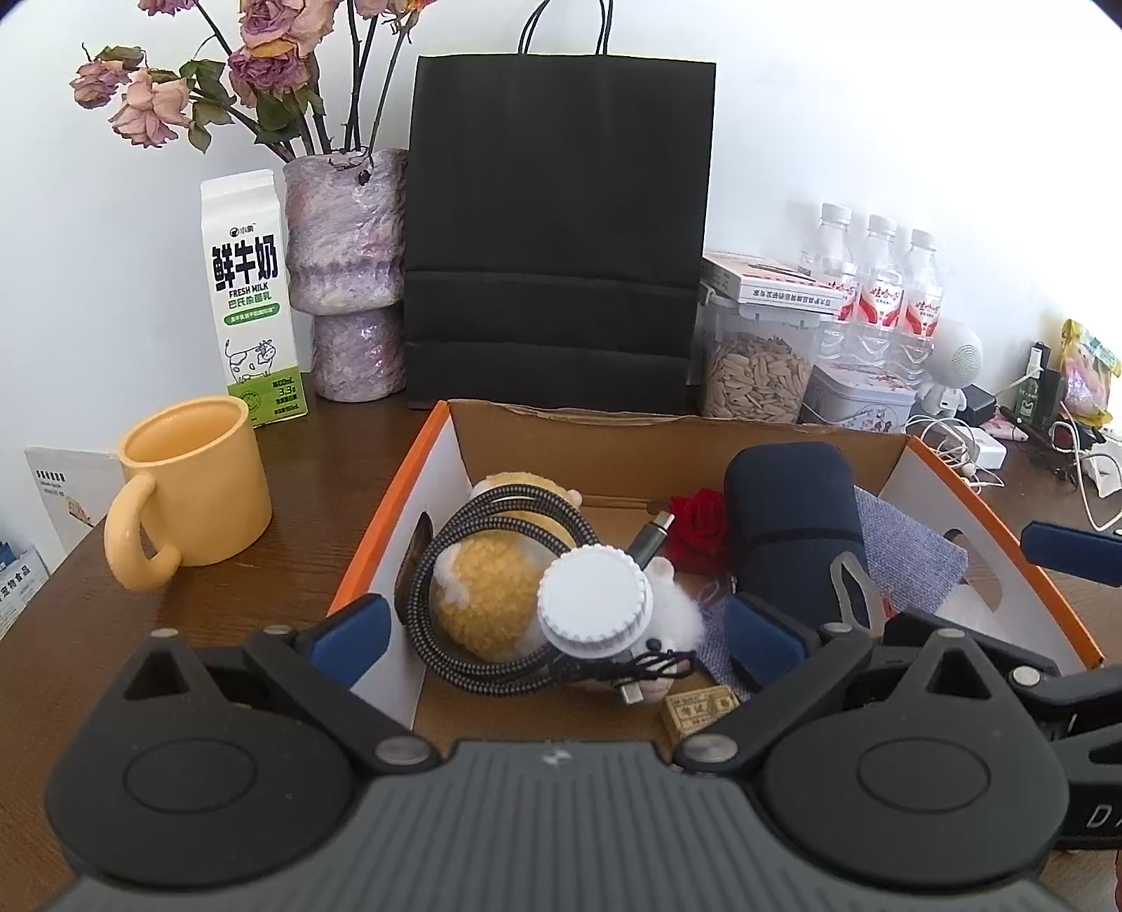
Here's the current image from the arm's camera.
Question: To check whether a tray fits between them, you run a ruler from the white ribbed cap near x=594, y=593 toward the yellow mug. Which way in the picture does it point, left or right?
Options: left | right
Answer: left

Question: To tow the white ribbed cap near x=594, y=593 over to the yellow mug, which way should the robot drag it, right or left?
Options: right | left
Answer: left

